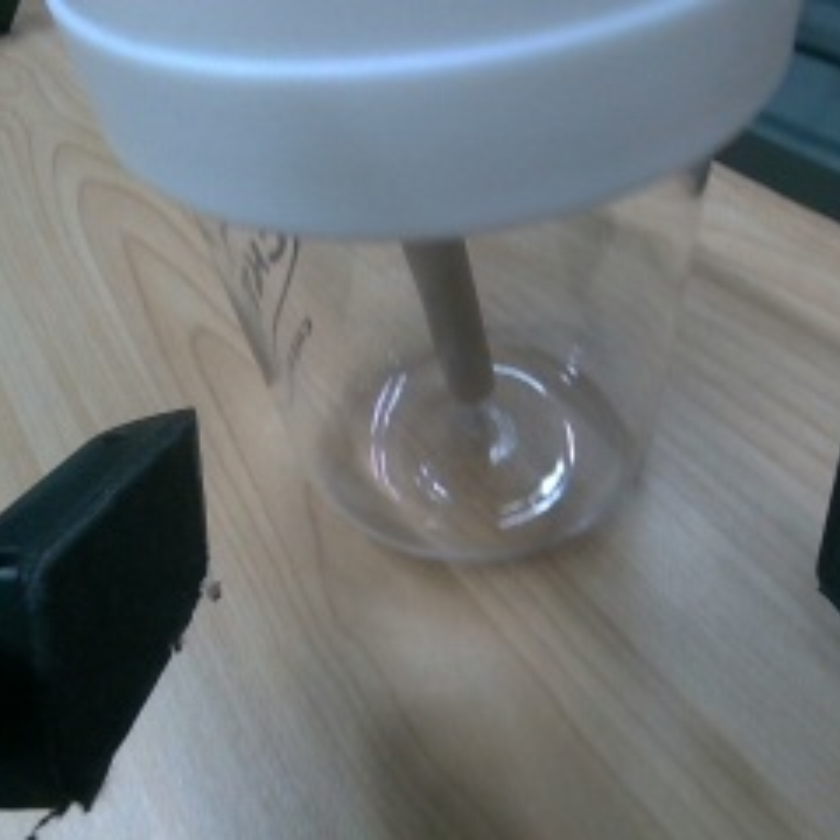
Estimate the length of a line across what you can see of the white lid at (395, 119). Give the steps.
Actual size: about 6.4 cm
Endpoints: (103, 119), (747, 119)
Size in the image = 747 - 103 = 644 px
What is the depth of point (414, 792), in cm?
12.1
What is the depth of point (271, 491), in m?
0.16
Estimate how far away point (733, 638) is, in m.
0.13
